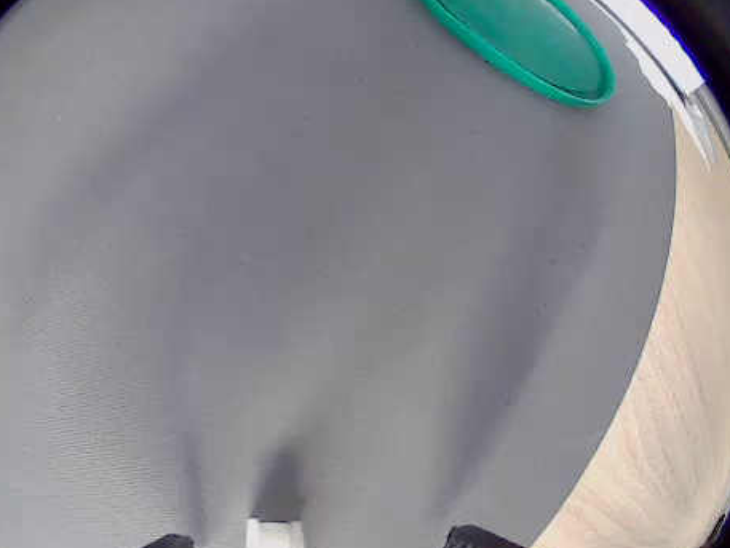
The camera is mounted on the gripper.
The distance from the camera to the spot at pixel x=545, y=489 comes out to 9.7 cm.
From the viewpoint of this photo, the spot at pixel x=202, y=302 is 8.6 cm away.
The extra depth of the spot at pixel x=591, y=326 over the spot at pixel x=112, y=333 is 2.3 cm.
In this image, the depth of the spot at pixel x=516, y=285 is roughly 10.0 cm.
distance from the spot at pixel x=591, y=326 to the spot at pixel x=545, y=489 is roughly 4.5 cm
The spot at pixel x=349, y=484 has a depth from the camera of 8.7 cm.
